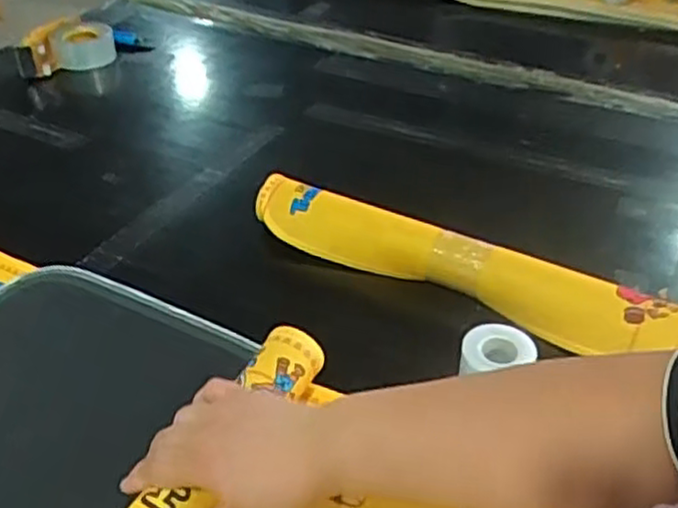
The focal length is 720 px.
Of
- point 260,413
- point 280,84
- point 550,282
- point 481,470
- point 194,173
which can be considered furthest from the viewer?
point 280,84

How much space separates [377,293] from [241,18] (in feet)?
3.21

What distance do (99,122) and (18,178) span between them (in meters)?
0.18

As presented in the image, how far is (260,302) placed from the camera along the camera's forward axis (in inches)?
33.67

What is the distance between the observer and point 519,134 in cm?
111.5

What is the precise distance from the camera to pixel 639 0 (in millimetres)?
1390

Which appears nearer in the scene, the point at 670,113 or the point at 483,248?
the point at 483,248

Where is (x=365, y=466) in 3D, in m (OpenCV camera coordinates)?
(0.016, 0.131, 0.440)

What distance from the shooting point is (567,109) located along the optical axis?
1163 millimetres

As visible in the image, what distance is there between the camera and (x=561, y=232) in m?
0.94

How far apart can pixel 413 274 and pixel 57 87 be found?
889mm

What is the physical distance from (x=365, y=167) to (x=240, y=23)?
651 millimetres

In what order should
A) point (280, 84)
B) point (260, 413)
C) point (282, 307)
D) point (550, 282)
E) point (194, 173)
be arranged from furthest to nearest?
point (280, 84), point (194, 173), point (282, 307), point (550, 282), point (260, 413)

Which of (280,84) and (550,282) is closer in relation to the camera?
(550,282)

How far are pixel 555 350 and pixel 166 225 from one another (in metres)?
0.48

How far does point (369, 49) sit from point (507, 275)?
782mm

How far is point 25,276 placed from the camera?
72.1 cm

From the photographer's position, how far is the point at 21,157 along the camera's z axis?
3.530ft

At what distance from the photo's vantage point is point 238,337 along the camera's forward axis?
2.106ft

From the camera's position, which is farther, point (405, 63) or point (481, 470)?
point (405, 63)

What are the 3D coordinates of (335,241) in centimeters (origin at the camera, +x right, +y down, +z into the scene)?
(-0.4, -1.5, 84.4)

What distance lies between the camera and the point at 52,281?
0.72 metres

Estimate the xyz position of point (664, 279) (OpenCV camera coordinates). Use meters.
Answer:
(0.387, 0.030, 0.851)
